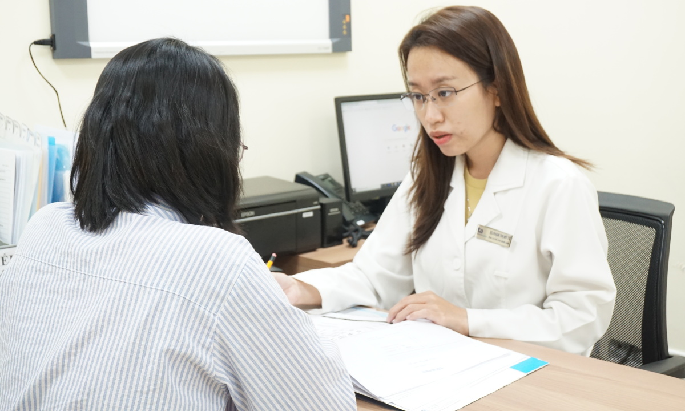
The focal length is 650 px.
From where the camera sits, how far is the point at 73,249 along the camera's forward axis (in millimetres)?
866

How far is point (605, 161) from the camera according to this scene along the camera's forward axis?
299cm

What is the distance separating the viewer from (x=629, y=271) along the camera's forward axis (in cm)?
166

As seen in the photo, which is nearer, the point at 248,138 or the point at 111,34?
the point at 111,34

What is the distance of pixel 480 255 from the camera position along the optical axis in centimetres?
157

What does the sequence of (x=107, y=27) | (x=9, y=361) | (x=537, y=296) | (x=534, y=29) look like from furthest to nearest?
(x=534, y=29), (x=107, y=27), (x=537, y=296), (x=9, y=361)

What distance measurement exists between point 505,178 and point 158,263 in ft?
3.30

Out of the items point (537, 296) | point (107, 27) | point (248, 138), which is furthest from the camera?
point (248, 138)

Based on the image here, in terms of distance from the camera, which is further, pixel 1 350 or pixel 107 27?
pixel 107 27

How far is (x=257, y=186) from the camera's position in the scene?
7.25ft

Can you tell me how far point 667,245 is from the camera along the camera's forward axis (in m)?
1.58

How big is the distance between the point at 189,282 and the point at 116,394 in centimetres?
16

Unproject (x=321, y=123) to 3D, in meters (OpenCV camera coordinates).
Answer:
(-0.09, -0.34, 2.68)

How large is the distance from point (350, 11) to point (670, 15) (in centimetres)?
134

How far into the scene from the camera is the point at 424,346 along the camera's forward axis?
1.26 m

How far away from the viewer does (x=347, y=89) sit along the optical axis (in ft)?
9.03

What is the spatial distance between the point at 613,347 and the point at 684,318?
142 cm

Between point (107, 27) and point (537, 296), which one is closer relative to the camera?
point (537, 296)

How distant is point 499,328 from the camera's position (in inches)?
54.2

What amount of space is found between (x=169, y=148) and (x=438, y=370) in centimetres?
61

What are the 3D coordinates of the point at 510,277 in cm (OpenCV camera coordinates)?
(39, 17, 151)

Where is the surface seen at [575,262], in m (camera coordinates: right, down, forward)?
(0.51, 0.13, 1.41)

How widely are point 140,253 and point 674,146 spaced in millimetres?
2592
